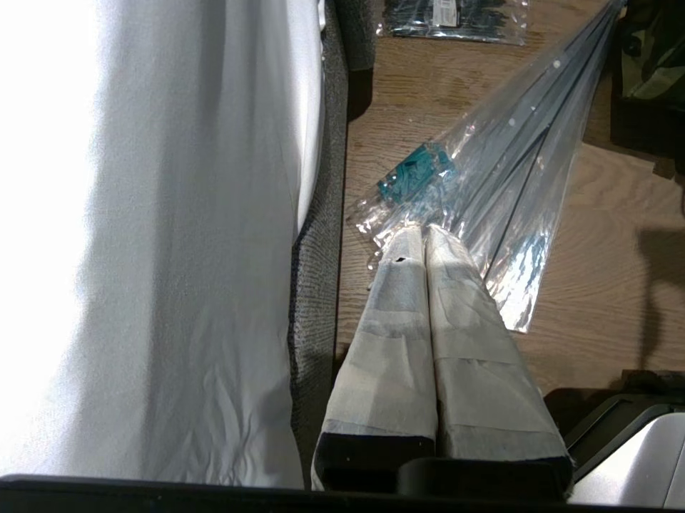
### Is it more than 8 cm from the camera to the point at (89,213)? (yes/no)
yes

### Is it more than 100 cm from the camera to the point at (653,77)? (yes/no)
no

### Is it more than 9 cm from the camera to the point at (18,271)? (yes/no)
yes

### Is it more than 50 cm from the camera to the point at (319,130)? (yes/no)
no

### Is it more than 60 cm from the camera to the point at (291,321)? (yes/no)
no

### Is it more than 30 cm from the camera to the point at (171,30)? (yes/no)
no

